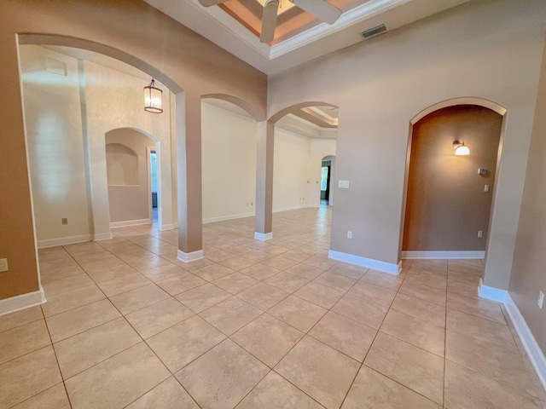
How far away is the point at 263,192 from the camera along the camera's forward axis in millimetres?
4656

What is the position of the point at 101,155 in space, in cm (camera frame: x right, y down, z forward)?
(-346, -99, 432)

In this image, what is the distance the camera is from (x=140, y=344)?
1717 millimetres

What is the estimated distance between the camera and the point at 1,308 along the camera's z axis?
2027mm

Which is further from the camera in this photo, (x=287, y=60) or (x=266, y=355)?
(x=287, y=60)

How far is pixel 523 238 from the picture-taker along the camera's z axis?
2.18 m

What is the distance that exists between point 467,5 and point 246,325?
4282mm

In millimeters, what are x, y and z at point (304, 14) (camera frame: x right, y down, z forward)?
(478, -2847, 3193)

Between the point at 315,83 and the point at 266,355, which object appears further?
the point at 315,83

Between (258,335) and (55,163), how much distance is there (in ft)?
15.5

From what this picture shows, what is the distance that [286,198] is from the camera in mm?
9273

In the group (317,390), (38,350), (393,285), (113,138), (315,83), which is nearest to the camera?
(317,390)

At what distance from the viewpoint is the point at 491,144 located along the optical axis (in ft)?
11.5

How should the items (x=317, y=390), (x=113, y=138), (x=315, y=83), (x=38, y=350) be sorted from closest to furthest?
(x=317, y=390)
(x=38, y=350)
(x=315, y=83)
(x=113, y=138)

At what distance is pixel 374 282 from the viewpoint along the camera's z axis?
291cm

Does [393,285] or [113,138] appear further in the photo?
[113,138]

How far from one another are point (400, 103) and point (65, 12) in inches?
156

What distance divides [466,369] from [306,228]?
14.9ft

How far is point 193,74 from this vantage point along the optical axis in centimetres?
323

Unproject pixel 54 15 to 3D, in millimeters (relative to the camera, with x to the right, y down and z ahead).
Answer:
(-2124, -1834, 2076)

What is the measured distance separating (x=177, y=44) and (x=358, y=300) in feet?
13.5

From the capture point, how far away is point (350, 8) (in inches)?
108

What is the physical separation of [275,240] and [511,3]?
15.1ft
